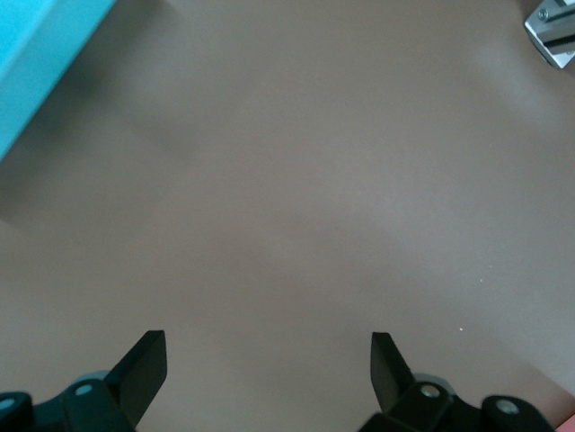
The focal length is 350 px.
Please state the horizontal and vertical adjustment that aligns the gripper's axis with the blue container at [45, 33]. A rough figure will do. You'd move 8 inches left and 8 inches up.
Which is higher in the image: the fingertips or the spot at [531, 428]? The fingertips are higher in the image.
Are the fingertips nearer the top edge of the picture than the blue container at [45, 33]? No.
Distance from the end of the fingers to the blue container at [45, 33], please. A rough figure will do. The gap is 13 inches.
